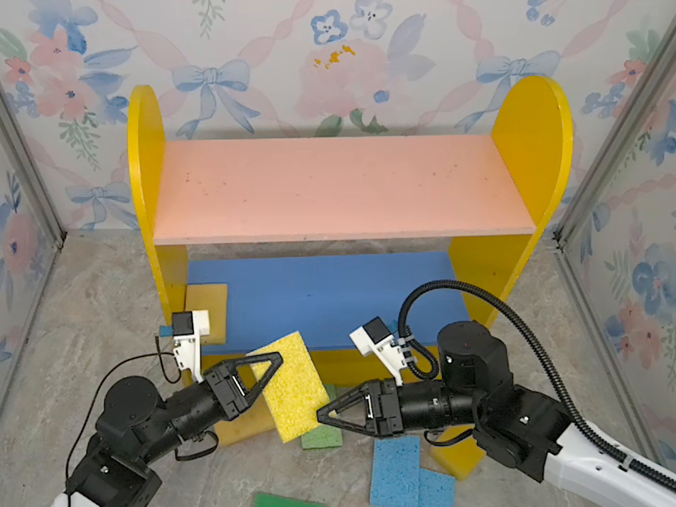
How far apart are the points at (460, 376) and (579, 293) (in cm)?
75.9
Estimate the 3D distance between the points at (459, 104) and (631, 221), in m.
0.410
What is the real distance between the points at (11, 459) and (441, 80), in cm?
101.8
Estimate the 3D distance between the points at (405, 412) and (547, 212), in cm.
30.4
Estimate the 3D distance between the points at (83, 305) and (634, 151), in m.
1.146
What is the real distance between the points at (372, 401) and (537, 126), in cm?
37.2
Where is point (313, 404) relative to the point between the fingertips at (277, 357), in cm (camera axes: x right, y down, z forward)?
4.6, 5.7, -2.0
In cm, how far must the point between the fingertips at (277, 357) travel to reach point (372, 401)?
13.8
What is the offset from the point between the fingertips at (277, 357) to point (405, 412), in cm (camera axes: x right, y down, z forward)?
15.0, 5.6, -6.5
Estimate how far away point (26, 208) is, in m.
1.145
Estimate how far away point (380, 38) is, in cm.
92.5
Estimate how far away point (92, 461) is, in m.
0.592
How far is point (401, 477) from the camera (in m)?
0.856
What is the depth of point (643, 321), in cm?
100.6
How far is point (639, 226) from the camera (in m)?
1.023
